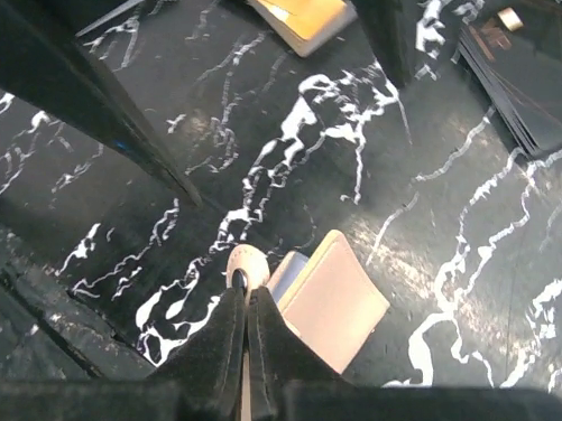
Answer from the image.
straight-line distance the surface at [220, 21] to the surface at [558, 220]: 0.254 m
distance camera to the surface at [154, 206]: 0.323 m
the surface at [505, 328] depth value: 0.276 m
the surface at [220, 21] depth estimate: 0.351 m
